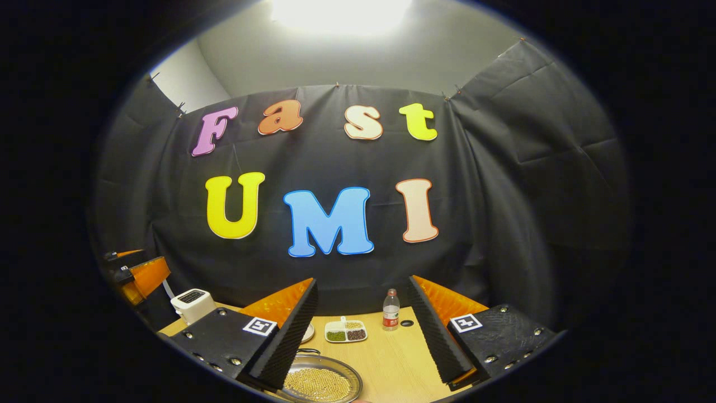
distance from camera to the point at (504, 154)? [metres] 0.608 m
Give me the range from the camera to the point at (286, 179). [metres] 0.705 m
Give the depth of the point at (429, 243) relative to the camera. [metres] 0.757 m
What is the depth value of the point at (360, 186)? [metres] 0.749 m
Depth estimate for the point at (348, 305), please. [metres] 0.681 m
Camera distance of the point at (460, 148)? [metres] 0.810 m
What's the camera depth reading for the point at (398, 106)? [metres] 0.851 m
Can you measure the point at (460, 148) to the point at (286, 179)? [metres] 0.886 m
